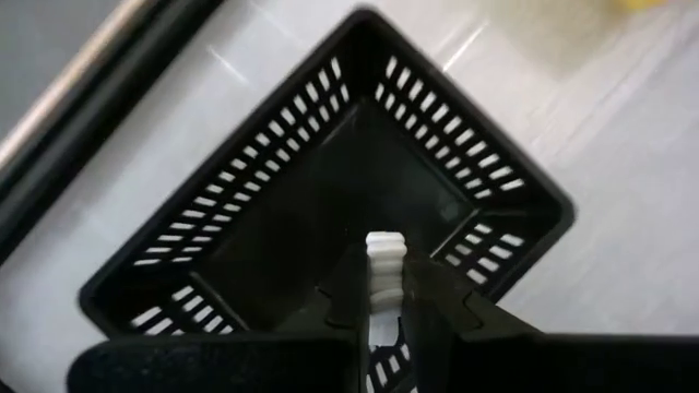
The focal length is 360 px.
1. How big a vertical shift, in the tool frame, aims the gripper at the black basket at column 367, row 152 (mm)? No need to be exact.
17 millimeters up
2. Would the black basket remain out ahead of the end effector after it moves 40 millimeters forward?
yes
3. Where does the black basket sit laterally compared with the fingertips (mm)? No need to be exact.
3 millimeters to the left
